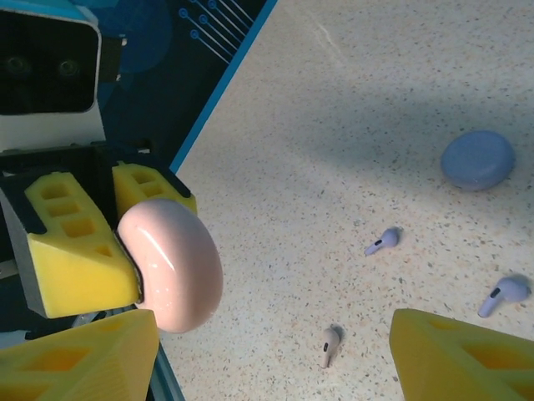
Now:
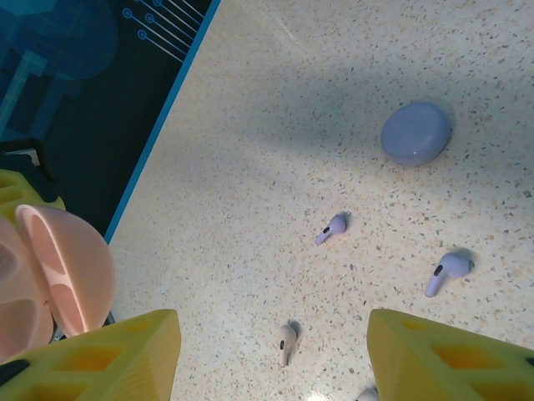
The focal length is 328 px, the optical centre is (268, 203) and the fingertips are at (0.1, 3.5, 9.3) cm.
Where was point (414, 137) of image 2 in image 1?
[477, 163]
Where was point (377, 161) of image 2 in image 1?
[433, 182]
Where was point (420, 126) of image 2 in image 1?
[483, 153]
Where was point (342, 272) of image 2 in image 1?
[391, 284]
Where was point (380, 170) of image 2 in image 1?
[436, 190]
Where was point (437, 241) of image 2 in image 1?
[493, 265]
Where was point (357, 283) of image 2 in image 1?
[406, 296]
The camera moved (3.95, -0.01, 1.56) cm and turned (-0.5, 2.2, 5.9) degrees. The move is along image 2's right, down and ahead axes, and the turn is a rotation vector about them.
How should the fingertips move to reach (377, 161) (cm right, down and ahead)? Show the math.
Same point in image 1: (433, 182)
Lens distortion: small
Corrected for the turn = (433, 182) rotated by (0.5, -2.2, -5.9) degrees = (415, 164)
Parallax in x = 415 - 377 = 38 px
Pixels from centre = 415 - 268 = 147 px
Depth = (focal length * move right - pixels from centre * move ahead) / parallax = (328 * 3.95 - 147 * 1.56) / 38 = (1295.6 - 229.32) / 38 = 1066.28 / 38 = 28.1 cm
Right of the camera = (x - centre x) * depth / focal length = (377 - 268) * 28.1 / 328 = 9.3 cm
Down from the camera = (y - centre y) * depth / focal length = (161 - 203) * 28.1 / 328 = -3.6 cm
Offset = (right, down, depth) - fingertips = (9.3, -3.6, 28.1) - (0.1, 3.5, 9.3) = (9.2, -7.1, 18.8) cm
Between the fingers? no
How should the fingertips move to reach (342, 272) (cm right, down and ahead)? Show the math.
Same point in image 1: (391, 284)
Lens distortion: small
Corrected for the turn = (391, 284) rotated by (0.5, -2.2, -5.9) degrees = (384, 268)
Parallax in x = 384 - 342 = 42 px
Pixels from centre = 384 - 268 = 116 px
Depth = (focal length * move right - pixels from centre * move ahead) / parallax = (328 * 3.95 - 116 * 1.56) / 42 = (1295.6 - 180.96) / 42 = 1114.64 / 42 = 26.5 cm
Right of the camera = (x - centre x) * depth / focal length = (342 - 268) * 26.5 / 328 = 6.0 cm
Down from the camera = (y - centre y) * depth / focal length = (272 - 203) * 26.5 / 328 = 5.6 cm
Offset = (right, down, depth) - fingertips = (6.0, 5.6, 26.5) - (0.1, 3.5, 9.3) = (5.9, 2.1, 17.2) cm
Between the fingers? no
